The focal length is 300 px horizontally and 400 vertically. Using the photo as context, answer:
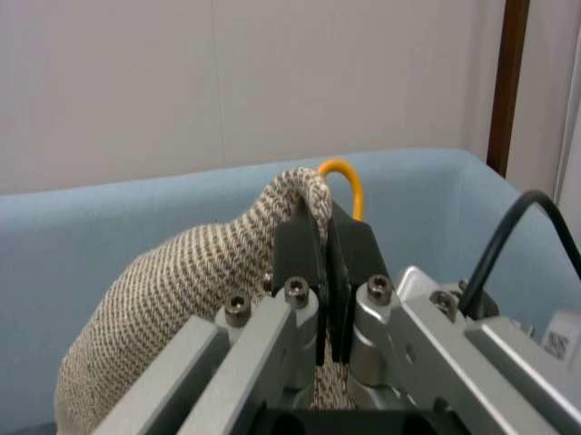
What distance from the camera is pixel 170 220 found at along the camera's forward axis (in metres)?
0.660

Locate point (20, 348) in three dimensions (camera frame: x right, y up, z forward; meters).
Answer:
(-0.590, -0.214, 0.646)

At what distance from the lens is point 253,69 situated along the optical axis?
2.495 ft

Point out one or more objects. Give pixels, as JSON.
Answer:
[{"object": "knit sweater", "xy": [181, 290]}]

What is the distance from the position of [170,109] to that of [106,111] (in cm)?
14.8

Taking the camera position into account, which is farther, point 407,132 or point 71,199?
point 407,132

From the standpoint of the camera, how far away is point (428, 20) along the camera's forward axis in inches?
32.08

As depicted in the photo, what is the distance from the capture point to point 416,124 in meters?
0.881

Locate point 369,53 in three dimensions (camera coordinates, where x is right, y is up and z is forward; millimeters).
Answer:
(229, 345, 806)

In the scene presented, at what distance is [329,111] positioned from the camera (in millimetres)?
821

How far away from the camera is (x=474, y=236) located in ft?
2.343

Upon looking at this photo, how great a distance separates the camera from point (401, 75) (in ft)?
2.748

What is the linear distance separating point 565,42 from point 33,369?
1.493 m

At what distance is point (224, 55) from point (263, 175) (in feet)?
0.827

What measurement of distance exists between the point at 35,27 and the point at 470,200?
3.465 ft

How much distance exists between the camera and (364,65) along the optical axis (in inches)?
31.95
